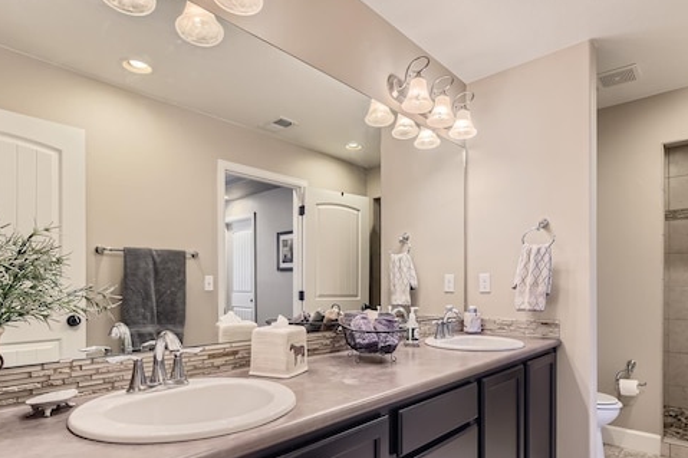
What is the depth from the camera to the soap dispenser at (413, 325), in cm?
206.1
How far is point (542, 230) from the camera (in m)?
2.34
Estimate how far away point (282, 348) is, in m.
1.36
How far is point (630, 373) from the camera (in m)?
2.92
